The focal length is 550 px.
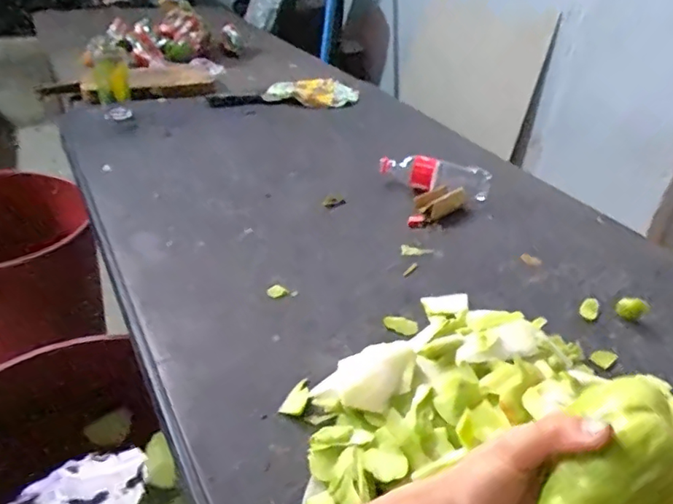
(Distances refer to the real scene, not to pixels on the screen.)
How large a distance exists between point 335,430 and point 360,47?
7.392 feet

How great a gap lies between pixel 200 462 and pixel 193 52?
1425mm

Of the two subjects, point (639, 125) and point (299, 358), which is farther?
point (639, 125)

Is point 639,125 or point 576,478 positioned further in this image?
point 639,125

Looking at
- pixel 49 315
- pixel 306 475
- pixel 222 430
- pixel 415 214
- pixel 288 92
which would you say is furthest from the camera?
pixel 288 92

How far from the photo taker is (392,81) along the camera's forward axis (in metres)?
2.64

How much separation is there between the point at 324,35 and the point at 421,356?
81.62 inches

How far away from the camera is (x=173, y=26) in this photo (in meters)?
1.56

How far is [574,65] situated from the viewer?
1.58 meters

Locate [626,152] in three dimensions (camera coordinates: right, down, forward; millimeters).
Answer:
(759, -260, 1438)

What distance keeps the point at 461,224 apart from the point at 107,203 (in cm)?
83.7

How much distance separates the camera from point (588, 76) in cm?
154.9

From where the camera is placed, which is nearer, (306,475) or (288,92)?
(306,475)

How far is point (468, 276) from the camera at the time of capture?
0.74 metres

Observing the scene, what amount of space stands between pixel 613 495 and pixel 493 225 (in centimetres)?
60.9

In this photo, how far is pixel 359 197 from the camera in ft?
3.08

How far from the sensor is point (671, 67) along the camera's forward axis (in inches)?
52.57

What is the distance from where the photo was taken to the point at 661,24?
4.439 feet

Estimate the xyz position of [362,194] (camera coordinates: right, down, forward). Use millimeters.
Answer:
(46, -99, 953)

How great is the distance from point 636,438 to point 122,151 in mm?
1221

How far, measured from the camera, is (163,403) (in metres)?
0.54

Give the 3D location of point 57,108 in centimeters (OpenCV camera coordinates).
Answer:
(-70.6, -36.5, 139.5)

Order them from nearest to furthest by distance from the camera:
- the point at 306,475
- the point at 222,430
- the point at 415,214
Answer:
1. the point at 306,475
2. the point at 222,430
3. the point at 415,214
